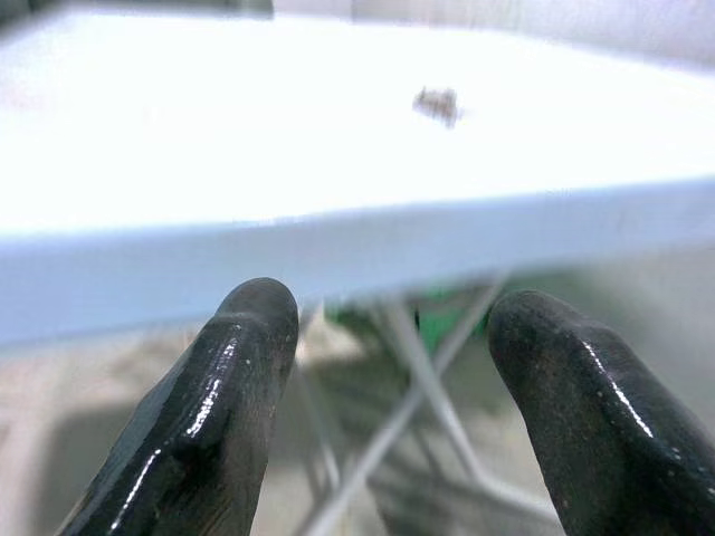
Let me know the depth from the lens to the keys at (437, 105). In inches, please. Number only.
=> 11.9
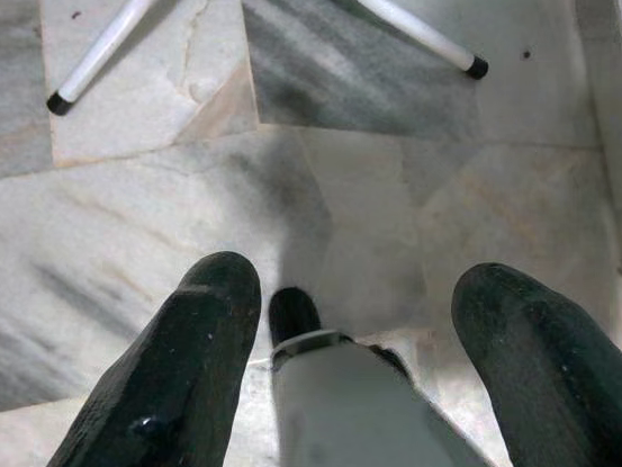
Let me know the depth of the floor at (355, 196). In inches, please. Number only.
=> 26.0
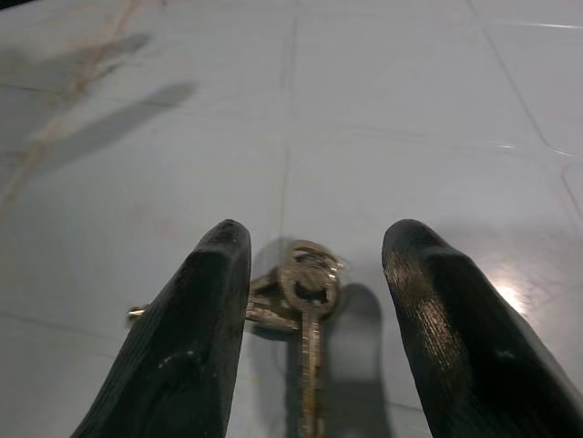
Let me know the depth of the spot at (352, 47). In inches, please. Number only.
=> 8.1
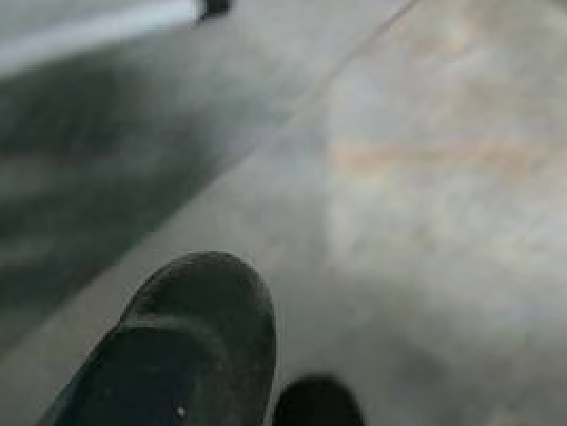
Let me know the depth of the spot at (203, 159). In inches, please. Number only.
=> 26.8
